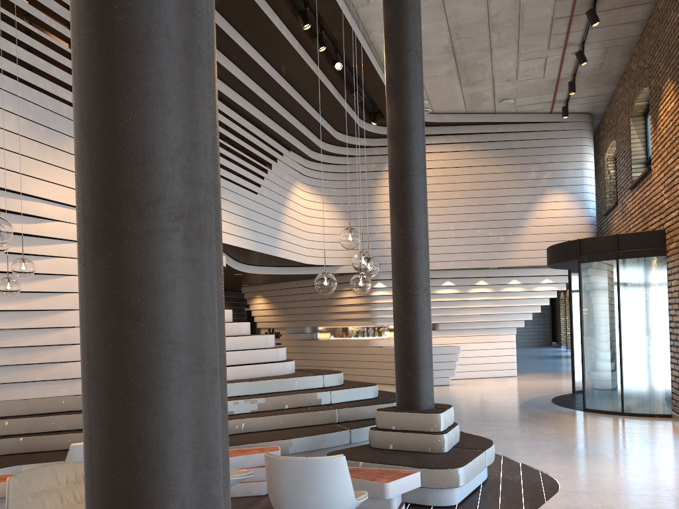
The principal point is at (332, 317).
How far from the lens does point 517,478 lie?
18.7 feet

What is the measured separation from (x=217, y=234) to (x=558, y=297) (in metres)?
28.0

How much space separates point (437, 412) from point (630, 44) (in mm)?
8258

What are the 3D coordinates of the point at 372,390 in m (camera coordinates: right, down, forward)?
(0.53, 0.95, 7.65)

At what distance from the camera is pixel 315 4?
316 inches

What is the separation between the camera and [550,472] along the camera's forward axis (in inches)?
231

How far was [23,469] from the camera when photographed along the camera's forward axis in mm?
5378

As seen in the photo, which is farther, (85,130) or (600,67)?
(600,67)

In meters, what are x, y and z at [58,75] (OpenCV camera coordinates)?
(-2.78, -2.46, 5.94)

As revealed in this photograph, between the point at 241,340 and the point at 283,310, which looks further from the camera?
the point at 283,310

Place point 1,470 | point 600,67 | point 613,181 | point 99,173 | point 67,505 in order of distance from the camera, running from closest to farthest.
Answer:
point 99,173
point 67,505
point 1,470
point 600,67
point 613,181

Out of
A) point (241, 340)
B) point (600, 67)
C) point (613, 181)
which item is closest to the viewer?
point (241, 340)

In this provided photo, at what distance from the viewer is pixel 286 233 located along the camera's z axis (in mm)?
11919

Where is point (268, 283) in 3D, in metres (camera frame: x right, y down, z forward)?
(-1.84, -0.96, 16.70)

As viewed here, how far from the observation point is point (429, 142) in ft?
44.0

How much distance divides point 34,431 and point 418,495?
3.86m

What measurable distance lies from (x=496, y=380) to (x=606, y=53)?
294 inches

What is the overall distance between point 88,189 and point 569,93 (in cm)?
1176

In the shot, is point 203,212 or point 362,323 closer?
point 203,212

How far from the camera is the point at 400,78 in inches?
222

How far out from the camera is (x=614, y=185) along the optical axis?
44.7 ft

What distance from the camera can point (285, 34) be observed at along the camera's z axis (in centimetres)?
854

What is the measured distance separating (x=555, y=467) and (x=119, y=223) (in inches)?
225
